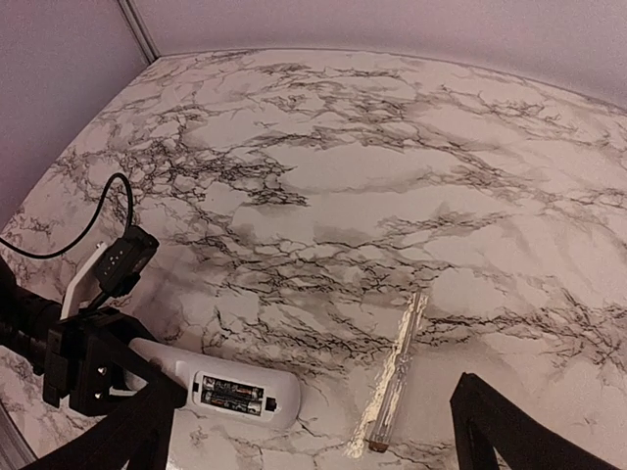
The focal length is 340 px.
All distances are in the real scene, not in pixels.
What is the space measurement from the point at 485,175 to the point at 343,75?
0.26 m

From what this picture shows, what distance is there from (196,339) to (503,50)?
55.8 cm

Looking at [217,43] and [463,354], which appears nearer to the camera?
[463,354]

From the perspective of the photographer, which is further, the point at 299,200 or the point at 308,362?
the point at 299,200

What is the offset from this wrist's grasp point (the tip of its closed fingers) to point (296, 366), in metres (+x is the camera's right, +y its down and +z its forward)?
(-0.010, 0.052, 0.154)

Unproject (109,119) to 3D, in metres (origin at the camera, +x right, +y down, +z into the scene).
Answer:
(-0.383, -0.220, 0.556)

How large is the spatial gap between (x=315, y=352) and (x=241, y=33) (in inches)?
24.19

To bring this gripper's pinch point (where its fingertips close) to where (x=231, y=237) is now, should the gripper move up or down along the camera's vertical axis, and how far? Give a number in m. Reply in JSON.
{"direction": "up", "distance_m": 0.047}

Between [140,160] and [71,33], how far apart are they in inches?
17.04

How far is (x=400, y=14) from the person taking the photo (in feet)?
1.44

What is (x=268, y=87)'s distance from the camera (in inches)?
18.81

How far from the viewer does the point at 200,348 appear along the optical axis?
271 millimetres

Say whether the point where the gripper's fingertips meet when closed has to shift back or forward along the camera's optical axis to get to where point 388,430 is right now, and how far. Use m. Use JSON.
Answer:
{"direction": "forward", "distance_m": 0.114}

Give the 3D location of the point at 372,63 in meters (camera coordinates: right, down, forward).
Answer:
(0.102, -0.260, 0.467)

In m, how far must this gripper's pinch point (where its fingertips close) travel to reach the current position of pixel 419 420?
0.16

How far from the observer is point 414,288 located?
0.868 ft

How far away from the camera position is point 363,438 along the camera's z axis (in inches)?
8.18

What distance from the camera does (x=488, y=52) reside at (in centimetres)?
42.0

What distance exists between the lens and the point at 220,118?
1.501 ft

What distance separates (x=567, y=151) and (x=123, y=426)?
0.45 meters

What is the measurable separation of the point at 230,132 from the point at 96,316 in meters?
0.29

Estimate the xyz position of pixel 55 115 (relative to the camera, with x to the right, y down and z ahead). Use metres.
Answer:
(-0.543, -0.255, 0.561)

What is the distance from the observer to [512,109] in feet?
1.19

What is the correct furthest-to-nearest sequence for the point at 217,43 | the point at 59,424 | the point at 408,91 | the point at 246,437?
the point at 217,43, the point at 408,91, the point at 59,424, the point at 246,437

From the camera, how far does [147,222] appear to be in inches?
14.54

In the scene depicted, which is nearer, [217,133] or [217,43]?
[217,133]

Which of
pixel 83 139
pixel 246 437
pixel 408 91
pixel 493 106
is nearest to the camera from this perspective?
pixel 246 437
